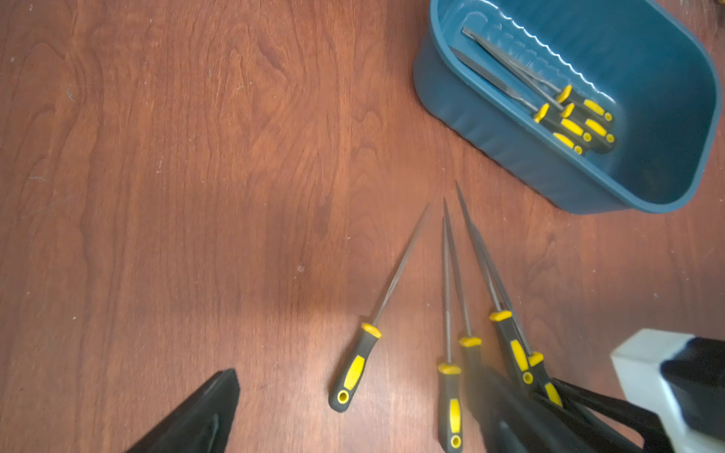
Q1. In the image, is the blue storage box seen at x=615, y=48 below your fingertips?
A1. no

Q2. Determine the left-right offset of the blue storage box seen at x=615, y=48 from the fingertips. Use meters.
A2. right 0.25 meters

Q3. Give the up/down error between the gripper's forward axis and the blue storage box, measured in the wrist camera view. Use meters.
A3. up 0.12 meters

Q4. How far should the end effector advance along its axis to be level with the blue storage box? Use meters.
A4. 0.23 meters

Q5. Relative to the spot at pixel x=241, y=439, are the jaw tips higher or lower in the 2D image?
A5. higher

